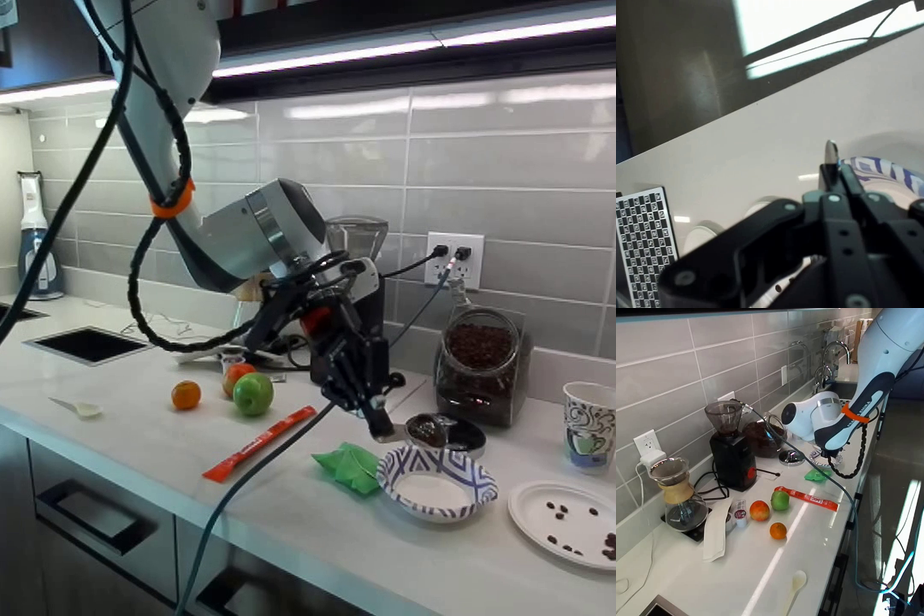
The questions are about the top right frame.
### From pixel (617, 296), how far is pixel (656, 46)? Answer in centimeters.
213.5 centimeters

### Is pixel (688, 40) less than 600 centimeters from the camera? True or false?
True

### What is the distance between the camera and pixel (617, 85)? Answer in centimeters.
366.9 centimeters

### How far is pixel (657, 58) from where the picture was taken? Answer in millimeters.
2777 millimeters

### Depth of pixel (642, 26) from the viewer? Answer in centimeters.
293.5 centimeters

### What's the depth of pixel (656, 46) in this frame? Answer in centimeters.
275.8 centimeters

